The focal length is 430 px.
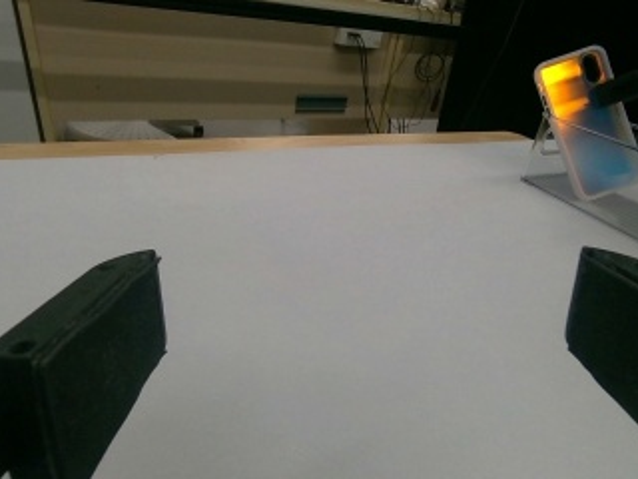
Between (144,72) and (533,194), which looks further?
(144,72)

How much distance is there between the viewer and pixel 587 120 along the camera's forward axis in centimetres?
43.1

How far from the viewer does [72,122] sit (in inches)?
50.38

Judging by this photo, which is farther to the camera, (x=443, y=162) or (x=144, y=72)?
(x=144, y=72)

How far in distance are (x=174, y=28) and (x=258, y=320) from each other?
1.286 meters

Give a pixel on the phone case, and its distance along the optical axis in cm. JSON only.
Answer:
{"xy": [591, 122], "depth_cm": 43.1}

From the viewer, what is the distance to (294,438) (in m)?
0.171

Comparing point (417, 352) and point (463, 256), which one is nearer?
point (417, 352)

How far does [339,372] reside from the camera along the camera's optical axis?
204 mm

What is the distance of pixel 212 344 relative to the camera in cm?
20.9

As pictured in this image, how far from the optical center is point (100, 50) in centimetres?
121.0

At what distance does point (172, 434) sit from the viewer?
0.166 meters

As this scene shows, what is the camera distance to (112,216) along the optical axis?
0.296 metres

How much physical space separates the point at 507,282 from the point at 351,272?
10.7 cm

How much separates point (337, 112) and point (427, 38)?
1.454ft

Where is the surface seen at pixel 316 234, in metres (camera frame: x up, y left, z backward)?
(0.004, 0.002, -0.313)

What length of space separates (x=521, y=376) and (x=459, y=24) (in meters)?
1.558

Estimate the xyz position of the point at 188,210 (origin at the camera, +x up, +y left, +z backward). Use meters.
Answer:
(0.021, 0.096, -0.318)
